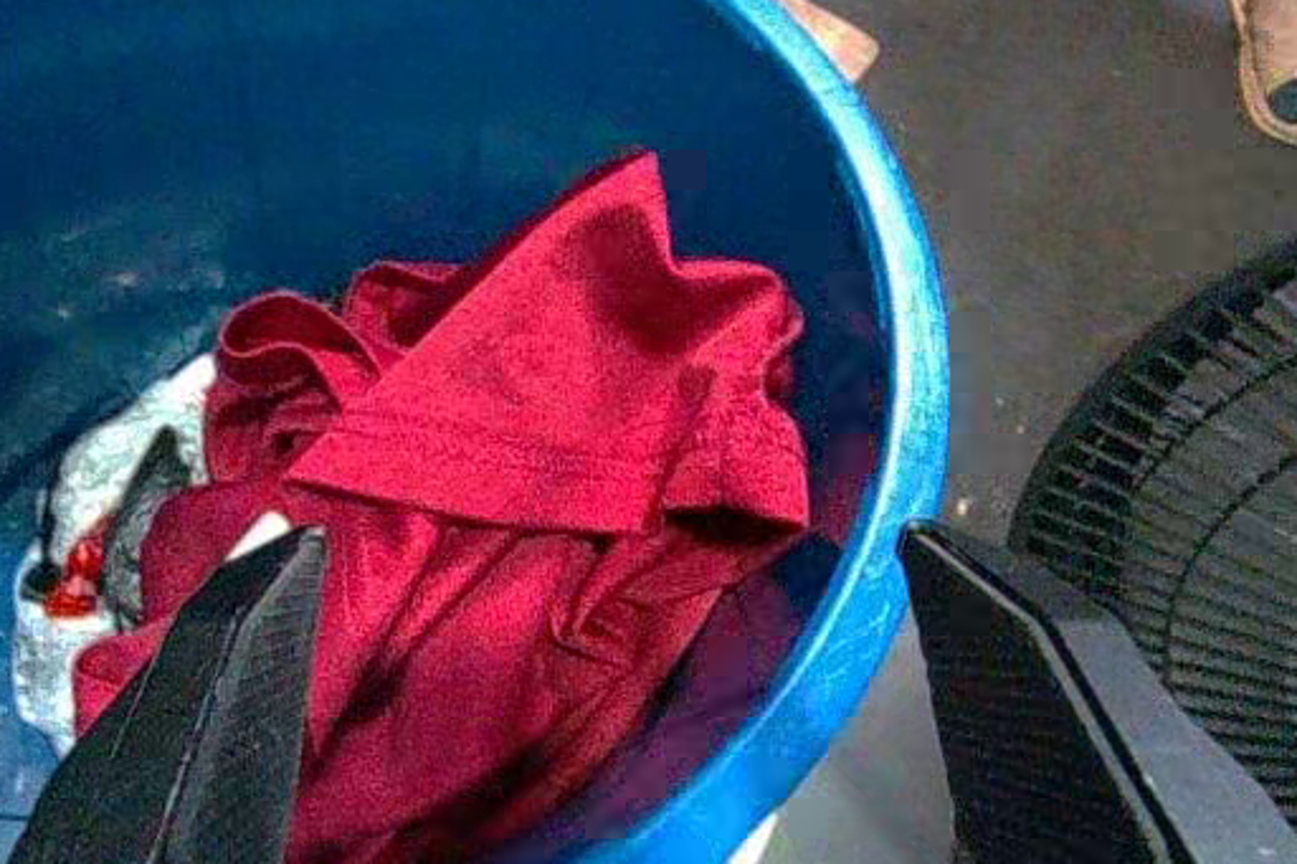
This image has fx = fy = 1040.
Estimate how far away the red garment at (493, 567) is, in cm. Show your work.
Actual size: about 15.5 cm
Opposite edges: (231, 316), (647, 714)
Size in the image = sqrt((647 - 231)^2 + (714 - 316)^2) = 576 px
Distance = focal length * actual size / size in the image = 1040 * 15.5 / 576 = 28.0 cm
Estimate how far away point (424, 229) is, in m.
0.405
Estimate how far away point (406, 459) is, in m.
0.246
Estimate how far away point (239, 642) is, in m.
0.087
